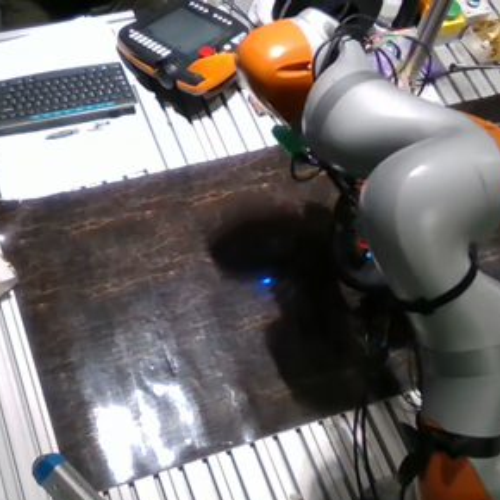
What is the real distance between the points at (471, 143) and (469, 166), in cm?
3.4
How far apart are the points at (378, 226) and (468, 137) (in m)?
0.150
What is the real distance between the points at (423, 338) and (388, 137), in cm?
26.0
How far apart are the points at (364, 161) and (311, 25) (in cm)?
27.7
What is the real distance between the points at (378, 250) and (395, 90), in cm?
24.0
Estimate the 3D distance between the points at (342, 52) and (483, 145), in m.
0.300
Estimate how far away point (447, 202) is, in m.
0.871
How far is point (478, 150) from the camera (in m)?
0.889
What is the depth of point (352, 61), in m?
1.077
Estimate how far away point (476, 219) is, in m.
0.889
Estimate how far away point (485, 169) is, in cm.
88.0
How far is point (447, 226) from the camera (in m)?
0.878
